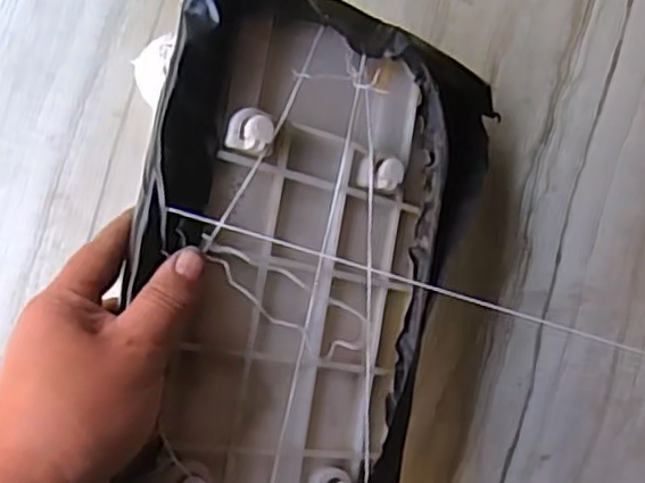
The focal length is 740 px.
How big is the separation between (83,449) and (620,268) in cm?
34.0

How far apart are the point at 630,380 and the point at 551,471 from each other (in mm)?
78

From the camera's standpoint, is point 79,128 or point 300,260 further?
point 79,128

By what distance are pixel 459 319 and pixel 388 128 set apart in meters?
0.133

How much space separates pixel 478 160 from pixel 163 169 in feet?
0.632

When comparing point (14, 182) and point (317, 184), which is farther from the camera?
point (14, 182)

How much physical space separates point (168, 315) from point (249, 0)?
155mm

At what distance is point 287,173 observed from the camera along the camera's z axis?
0.381m

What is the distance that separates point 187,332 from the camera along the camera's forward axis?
35.6 centimetres

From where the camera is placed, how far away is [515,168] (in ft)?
1.555

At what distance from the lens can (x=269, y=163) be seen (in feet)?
1.240

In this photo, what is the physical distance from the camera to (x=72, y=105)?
49.6cm

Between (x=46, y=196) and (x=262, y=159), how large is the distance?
0.626 ft

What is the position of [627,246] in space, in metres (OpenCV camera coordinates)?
(0.199, 0.003, 0.467)

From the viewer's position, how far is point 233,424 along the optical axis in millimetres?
362

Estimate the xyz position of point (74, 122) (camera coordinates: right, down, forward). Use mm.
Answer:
(-154, -75, 495)

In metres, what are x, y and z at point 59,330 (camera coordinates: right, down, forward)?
(-0.104, 0.036, 0.312)

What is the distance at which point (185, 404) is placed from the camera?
0.354m

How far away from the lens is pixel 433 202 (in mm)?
415

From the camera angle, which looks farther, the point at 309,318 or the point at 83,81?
the point at 83,81

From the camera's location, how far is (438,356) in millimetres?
466
